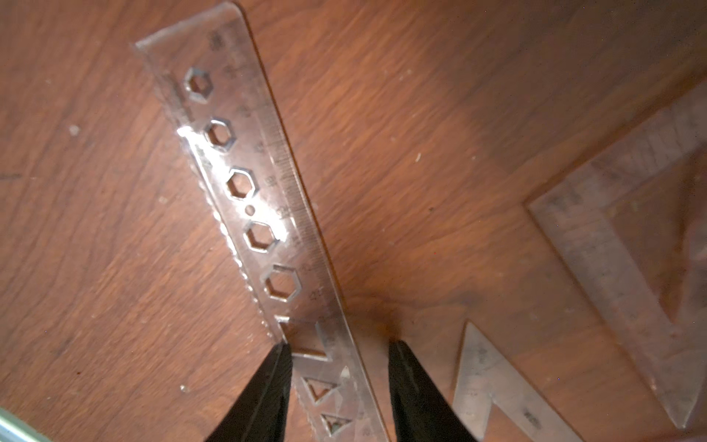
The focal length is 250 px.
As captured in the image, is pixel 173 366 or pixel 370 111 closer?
pixel 370 111

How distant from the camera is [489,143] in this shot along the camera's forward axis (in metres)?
0.073

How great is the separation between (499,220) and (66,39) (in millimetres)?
137

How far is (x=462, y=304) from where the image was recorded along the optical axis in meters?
0.090

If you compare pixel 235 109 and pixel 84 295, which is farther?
pixel 84 295

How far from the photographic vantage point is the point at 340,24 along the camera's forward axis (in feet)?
0.215

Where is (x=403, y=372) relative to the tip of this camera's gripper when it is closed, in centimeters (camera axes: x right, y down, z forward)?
(1.8, -0.5, -1.7)

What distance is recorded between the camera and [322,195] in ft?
0.263

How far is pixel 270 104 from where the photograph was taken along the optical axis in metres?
0.072

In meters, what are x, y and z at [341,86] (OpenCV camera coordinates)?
(-0.001, -0.035, 0.070)

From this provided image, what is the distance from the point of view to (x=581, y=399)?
0.102 meters

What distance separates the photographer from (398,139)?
2.90 inches

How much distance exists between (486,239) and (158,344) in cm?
13.2

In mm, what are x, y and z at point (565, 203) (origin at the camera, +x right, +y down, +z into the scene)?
(69, -4, 77)

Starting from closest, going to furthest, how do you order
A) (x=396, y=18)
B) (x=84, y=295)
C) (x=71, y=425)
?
(x=396, y=18)
(x=84, y=295)
(x=71, y=425)

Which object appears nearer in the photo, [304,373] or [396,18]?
[396,18]

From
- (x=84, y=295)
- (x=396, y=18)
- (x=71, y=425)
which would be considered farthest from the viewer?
(x=71, y=425)

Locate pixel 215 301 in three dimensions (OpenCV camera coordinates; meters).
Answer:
(-0.049, 0.029, 0.094)

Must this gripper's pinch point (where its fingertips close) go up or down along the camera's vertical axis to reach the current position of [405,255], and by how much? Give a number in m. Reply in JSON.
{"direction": "up", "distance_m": 0.039}

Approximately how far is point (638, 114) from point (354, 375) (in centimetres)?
12.2

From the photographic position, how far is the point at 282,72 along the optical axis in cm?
7.0

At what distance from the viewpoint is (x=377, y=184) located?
0.256ft

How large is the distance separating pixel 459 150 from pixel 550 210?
0.116ft

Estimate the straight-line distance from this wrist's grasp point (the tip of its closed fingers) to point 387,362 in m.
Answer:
0.018

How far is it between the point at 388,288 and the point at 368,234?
21 millimetres

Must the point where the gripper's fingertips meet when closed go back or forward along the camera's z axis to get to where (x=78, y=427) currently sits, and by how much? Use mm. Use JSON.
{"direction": "forward", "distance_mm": 25}

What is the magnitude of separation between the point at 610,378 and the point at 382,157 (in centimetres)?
12.4
